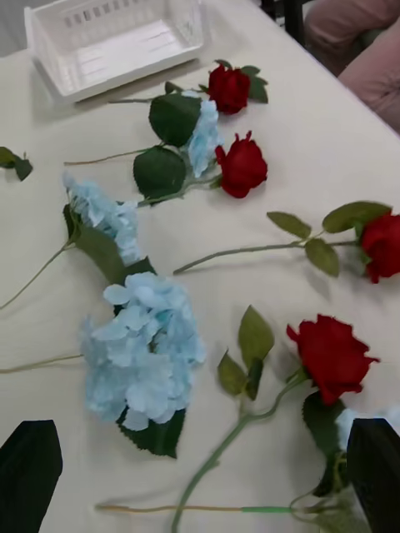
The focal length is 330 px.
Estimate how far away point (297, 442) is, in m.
0.34
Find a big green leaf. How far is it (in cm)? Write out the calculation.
Position in the image: (254, 337)
Edge pixels: (248, 307), (261, 359)
Apparent size = √((261 − 248)² + (359 − 307)²) = 54 px
Real size ≈ 6.1 cm
Depth = focal length × real size ÷ apparent size = 330 × 6.1 ÷ 54 = 37.3 cm
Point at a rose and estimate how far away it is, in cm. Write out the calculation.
Position in the image: (229, 92)
Edge pixels: (208, 86), (248, 93)
Apparent size = √((248 − 208)² + (93 − 86)²) = 41 px
Real size ≈ 7.6 cm
Depth = focal length × real size ÷ apparent size = 330 × 7.6 ÷ 41 = 61.2 cm
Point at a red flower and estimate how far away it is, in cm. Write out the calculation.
Position in the image: (329, 352)
Edge pixels: (317, 318), (357, 392)
Apparent size = √((357 − 317)² + (392 − 318)²) = 84 px
Real size ≈ 8.0 cm
Depth = focal length × real size ÷ apparent size = 330 × 8.0 ÷ 84 = 31.4 cm
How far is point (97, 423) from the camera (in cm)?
38.2
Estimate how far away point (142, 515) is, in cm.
32.9
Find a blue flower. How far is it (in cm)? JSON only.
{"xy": [91, 202], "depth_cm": 43.0}
